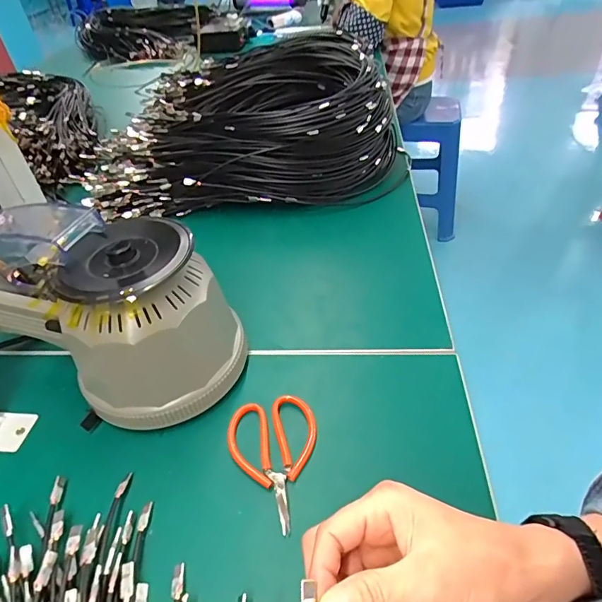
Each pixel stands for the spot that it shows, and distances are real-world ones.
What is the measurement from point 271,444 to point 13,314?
0.883ft

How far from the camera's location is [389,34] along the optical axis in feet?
4.606

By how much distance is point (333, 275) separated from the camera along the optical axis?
566mm

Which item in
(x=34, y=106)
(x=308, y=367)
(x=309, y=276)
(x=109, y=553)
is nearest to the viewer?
(x=109, y=553)

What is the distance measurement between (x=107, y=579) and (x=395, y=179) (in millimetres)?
631

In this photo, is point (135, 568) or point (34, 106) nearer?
point (135, 568)

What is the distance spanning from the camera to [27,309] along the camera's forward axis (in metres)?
0.397

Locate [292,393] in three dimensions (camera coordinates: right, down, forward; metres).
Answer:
(-0.008, 0.087, 0.412)

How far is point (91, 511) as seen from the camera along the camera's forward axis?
1.121 ft

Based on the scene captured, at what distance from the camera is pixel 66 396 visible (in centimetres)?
44.1

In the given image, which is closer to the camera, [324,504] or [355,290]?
[324,504]

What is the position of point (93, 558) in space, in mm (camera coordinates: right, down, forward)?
(-144, 179, 301)

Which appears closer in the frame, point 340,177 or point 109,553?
point 109,553

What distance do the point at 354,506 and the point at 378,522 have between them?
14 mm

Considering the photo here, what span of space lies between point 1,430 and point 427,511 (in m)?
0.397

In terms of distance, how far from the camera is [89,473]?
0.373m

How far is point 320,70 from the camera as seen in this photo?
30.46 inches

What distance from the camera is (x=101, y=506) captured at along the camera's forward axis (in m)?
0.344

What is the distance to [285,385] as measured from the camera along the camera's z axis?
0.420 meters

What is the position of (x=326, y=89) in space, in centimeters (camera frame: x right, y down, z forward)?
(4.7, -38.7, 79.5)

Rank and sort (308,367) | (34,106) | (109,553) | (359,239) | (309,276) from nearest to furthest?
(109,553), (308,367), (309,276), (359,239), (34,106)

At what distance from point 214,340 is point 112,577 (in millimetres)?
194

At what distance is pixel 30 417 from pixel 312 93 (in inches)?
27.11
